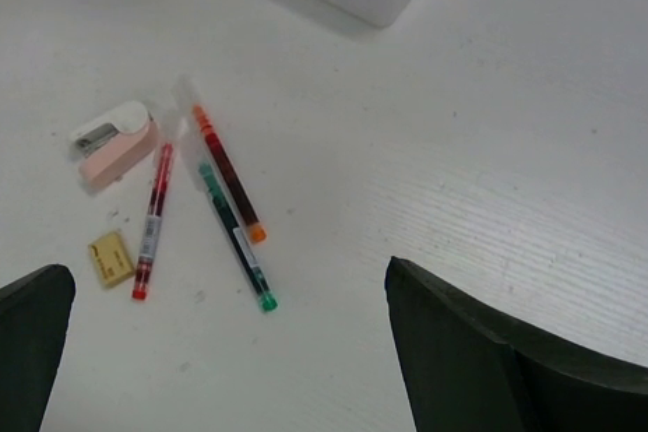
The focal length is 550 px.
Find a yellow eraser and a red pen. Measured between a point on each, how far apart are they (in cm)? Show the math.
Yellow eraser: pixel (109, 255), depth ≈ 37.7 cm
Red pen: pixel (165, 151), depth ≈ 39.9 cm
Offset across the image ≈ 8.1 cm
Depth offset = 39.9 - 37.7 = 2.2 cm
Straight-line distance = √(offset across the image² + depth offset²) = √(8.1² + 2.2²) = 8.4 cm
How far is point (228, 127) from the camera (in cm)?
40.4
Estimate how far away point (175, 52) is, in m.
0.432
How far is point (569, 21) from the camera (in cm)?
38.2
